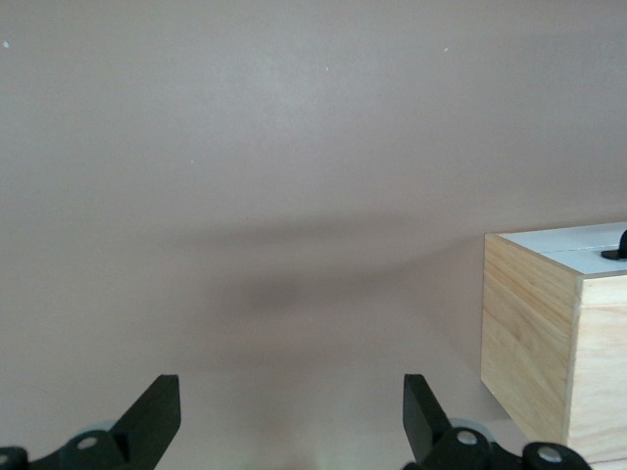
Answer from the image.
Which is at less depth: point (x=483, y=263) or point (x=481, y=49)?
Point (x=481, y=49).
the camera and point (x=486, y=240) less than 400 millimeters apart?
No.
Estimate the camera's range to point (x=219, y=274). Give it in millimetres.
565 millimeters.
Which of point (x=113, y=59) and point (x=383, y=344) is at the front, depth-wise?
Point (x=113, y=59).
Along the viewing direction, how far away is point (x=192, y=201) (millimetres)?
534 millimeters.
